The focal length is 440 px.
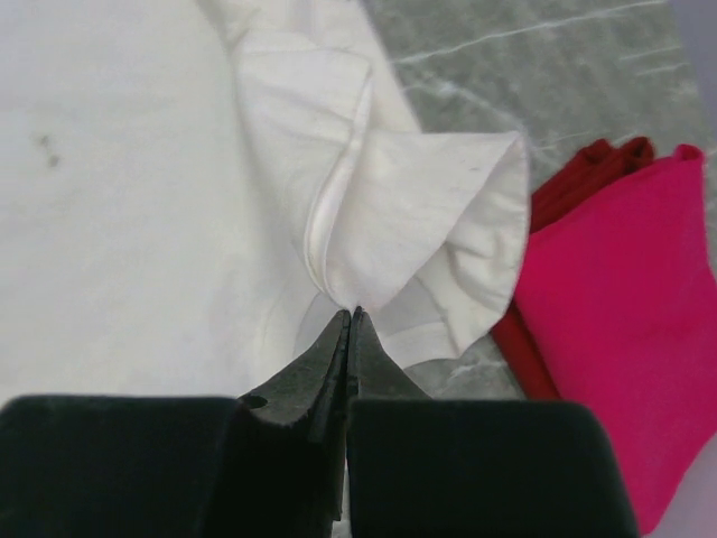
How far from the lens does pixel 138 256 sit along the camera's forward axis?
0.25 m

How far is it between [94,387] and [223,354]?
2.83 inches

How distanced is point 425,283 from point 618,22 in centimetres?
30.7

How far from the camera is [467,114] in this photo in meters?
0.34

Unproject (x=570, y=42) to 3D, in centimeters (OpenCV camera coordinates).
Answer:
(17.5, -19.3, 37.6)

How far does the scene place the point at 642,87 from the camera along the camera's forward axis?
41.2 cm

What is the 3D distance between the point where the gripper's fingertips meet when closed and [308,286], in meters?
0.15

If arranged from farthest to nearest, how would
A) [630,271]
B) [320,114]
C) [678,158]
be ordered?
1. [678,158]
2. [630,271]
3. [320,114]

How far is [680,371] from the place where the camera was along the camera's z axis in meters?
0.37

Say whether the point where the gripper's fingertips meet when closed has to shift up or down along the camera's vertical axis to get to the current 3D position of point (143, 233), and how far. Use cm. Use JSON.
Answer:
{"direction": "up", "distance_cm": 3.8}

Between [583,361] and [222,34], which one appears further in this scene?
[583,361]

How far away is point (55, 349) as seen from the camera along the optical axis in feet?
0.79

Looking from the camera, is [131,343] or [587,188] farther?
[587,188]

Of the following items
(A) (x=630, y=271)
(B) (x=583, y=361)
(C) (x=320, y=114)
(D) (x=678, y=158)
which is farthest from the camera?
(D) (x=678, y=158)

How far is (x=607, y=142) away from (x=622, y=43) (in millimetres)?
102

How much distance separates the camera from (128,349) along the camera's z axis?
25.4 cm

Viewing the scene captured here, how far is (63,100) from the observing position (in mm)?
236

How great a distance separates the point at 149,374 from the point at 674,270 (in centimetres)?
40.8

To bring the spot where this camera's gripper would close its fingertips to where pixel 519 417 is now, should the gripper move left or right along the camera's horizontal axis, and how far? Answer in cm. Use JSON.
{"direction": "right", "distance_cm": 1.7}

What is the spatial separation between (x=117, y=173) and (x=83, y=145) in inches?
0.85

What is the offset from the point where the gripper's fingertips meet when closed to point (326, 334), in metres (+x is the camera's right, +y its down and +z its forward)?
(-0.006, 0.000, -0.029)

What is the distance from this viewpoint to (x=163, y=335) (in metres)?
0.26

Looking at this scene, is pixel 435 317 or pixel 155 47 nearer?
pixel 155 47

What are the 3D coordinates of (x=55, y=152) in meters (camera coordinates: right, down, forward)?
(-0.169, -0.062, 0.236)

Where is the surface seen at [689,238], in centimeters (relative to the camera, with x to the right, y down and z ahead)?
(27.8, -2.5, 37.7)

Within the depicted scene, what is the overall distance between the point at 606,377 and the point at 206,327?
28.4cm

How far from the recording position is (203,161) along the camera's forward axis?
0.27 meters
